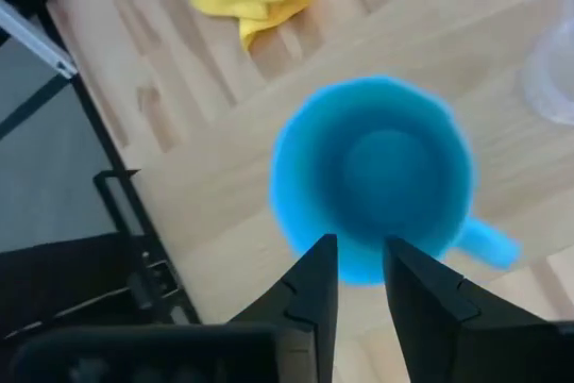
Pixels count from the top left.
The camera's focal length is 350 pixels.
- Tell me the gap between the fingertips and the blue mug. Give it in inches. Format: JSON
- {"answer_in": 4.5}
